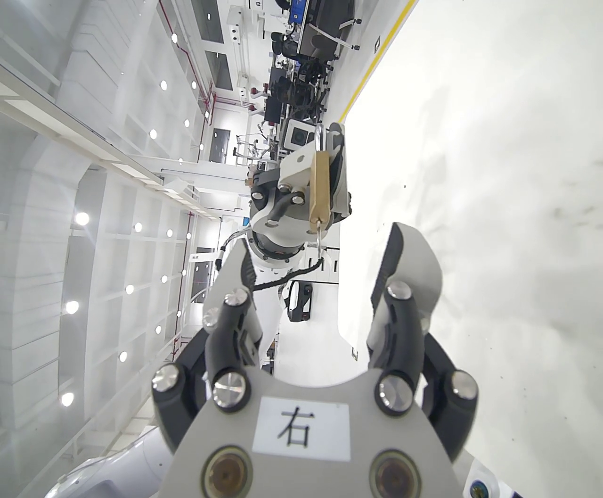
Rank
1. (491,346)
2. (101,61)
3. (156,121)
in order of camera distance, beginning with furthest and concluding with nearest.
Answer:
(156,121), (101,61), (491,346)

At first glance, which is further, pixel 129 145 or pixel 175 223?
pixel 175 223

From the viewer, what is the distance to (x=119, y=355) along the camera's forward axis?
13.660 feet

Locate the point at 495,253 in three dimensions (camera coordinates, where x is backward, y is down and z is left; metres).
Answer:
(-0.203, 0.014, -0.166)

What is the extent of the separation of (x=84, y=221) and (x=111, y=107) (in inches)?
75.76

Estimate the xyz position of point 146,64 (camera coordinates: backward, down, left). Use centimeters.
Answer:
(-397.4, -336.0, 322.8)

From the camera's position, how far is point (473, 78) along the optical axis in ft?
0.766

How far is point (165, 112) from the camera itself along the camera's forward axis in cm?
488.4

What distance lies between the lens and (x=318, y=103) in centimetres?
466.8

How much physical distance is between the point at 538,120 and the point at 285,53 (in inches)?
187.32

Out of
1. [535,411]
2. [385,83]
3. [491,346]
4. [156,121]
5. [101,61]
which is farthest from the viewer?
[156,121]

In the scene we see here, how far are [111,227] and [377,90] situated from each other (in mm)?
5115

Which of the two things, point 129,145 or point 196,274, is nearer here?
point 129,145

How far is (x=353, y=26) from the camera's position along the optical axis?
3055 millimetres

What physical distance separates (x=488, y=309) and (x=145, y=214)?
19.590ft

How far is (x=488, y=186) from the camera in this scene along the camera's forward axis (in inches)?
8.38

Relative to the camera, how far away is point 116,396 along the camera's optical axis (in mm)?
4018

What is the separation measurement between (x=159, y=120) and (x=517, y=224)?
6307 mm

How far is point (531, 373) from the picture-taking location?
16.5 centimetres

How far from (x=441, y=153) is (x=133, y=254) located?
18.858ft

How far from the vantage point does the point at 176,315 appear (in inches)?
242.24

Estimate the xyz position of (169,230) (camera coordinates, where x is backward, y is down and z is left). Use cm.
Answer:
(-564.5, -20.6, 368.0)

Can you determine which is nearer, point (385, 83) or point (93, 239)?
point (385, 83)
